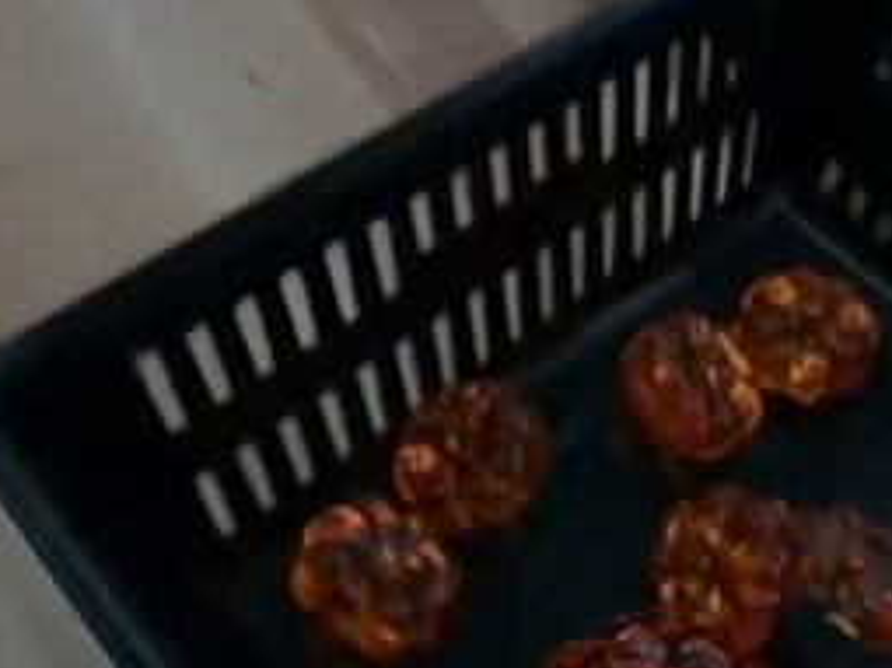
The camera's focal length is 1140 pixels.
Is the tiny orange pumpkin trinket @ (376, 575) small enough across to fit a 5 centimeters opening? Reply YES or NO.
YES
